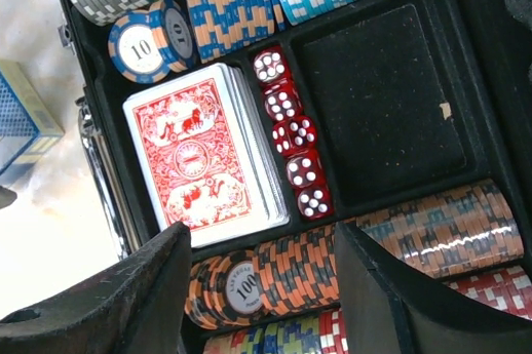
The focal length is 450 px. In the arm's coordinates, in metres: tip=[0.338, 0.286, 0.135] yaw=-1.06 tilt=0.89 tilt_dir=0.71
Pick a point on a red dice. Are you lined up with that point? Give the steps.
Red dice: pixel (283, 107)
Going straight down, the gripper lands at: (308, 207)
Offset right in the image ≈ -0.014 m
Offset up in the image ≈ 0.053 m
Image right, in the arm's axes = (cos(yaw), sin(yaw)) = (cos(-1.06), sin(-1.06)) = (0.489, -0.872)
Image up, in the arm's axes = (-sin(yaw), cos(yaw)) = (0.872, 0.489)
Move = offset right × image right + offset up × image up = -0.014 × (0.489, -0.872) + 0.053 × (0.872, 0.489) = (0.039, 0.038) m
Goal = tip + move = (0.338, 0.286) + (0.039, 0.038) = (0.377, 0.324) m
Length of the move = √(0.039² + 0.038²) = 0.054 m
Lined up (within 0.02 m)? 0.054 ≥ 0.02, so no
